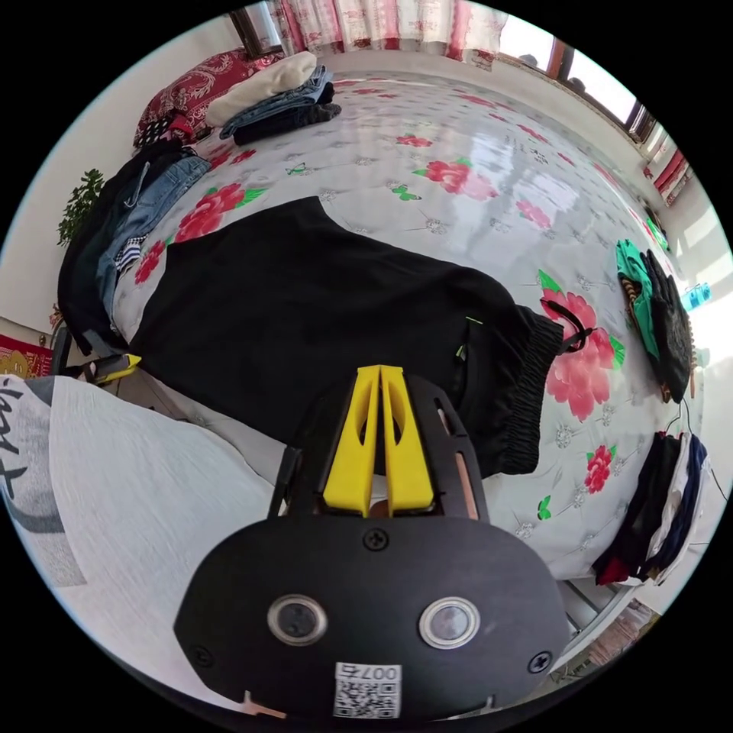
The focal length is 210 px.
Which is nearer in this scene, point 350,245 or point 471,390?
point 471,390

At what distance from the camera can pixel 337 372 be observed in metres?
0.209

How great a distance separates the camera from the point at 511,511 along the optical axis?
0.614ft

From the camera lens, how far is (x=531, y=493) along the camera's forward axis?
0.189 metres

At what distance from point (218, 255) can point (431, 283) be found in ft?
1.002

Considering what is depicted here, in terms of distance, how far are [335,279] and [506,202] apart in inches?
13.38

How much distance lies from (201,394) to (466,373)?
29.9cm

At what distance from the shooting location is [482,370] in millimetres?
187

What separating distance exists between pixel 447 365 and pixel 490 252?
19.2 centimetres

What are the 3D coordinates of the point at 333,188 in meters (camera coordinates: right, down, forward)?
(-0.053, -0.303, 0.269)

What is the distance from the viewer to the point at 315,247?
229mm

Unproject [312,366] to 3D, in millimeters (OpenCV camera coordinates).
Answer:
(-54, -9, 214)

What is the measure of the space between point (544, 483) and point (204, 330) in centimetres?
48.0

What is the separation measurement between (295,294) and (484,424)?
0.791 ft

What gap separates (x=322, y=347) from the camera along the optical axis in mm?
215

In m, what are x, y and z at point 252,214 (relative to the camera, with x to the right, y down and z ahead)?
(-0.172, -0.240, 0.242)

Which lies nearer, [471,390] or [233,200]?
[471,390]

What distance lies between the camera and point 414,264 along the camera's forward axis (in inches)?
8.43

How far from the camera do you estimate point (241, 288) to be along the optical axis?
0.237 metres

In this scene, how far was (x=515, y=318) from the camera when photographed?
179 mm
